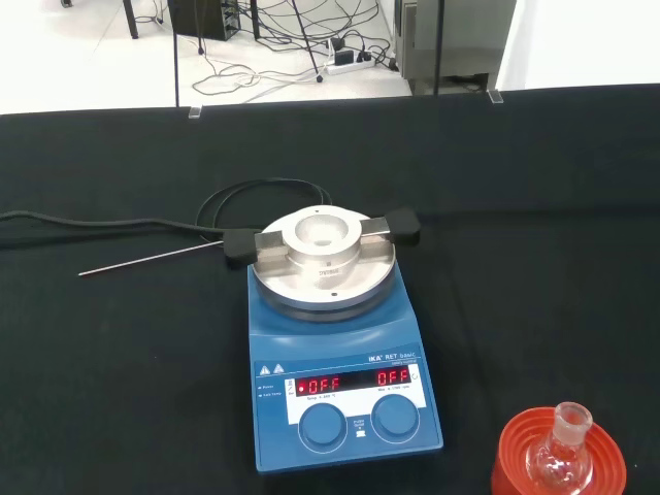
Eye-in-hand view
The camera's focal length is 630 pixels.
The nearer to the camera, of the red stand at pixel x=513, y=452 and the surface at x=284, y=314, is the red stand at pixel x=513, y=452.
From the viewpoint of this photo, the surface at x=84, y=22 is 326 cm away.
Of the two, the surface at x=273, y=54 and the surface at x=403, y=385, the farther is the surface at x=273, y=54.
